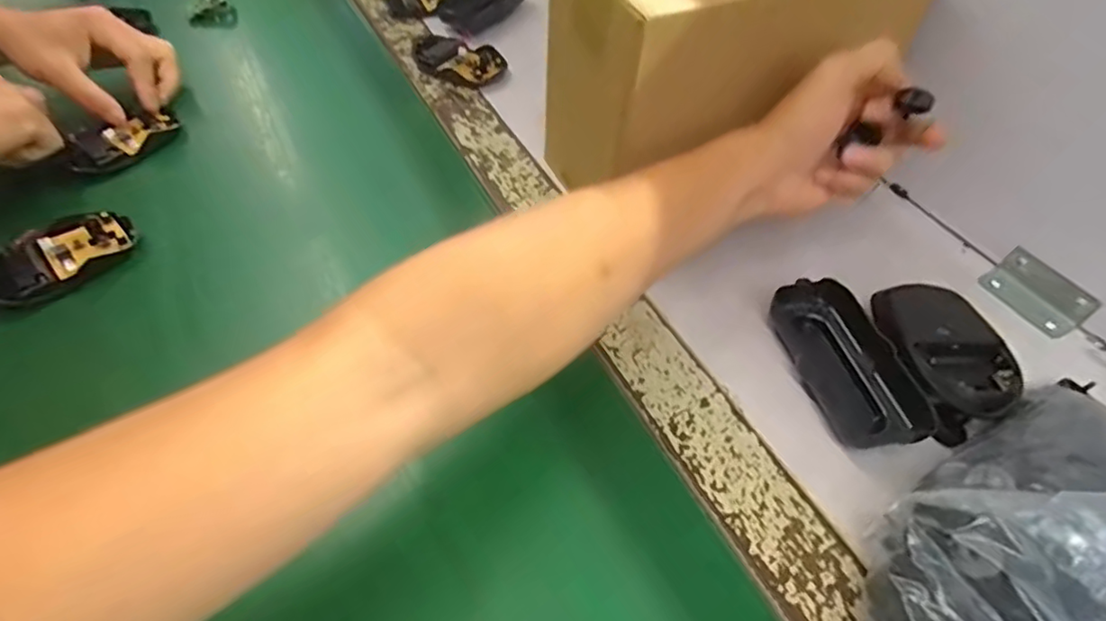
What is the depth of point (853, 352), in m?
0.334
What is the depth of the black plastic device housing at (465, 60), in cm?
56.4
